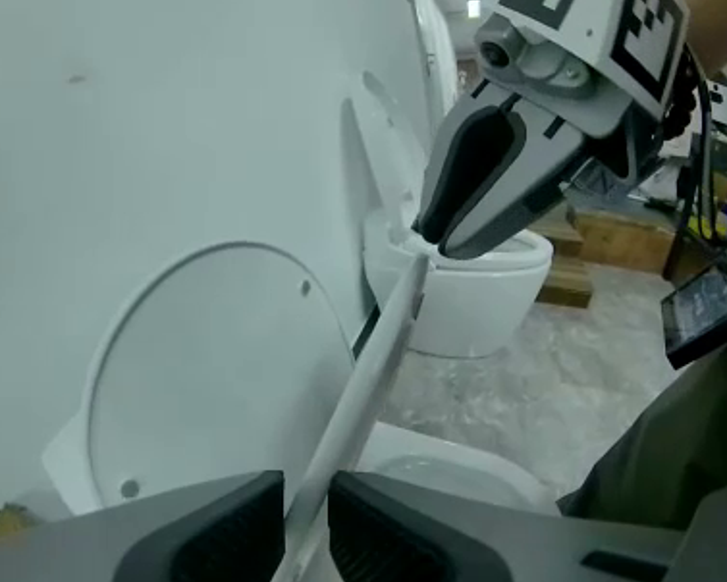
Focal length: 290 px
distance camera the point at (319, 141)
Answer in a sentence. I'd say 0.804 meters.
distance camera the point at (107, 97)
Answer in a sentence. I'd say 0.276 meters.
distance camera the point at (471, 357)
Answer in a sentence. I'd say 1.170 meters.
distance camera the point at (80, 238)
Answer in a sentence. I'd say 0.268 meters.
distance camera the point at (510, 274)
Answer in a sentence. I'd say 0.928 meters.
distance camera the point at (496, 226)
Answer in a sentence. I'd say 0.163 meters.
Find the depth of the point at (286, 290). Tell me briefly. About 0.329 meters from the camera.
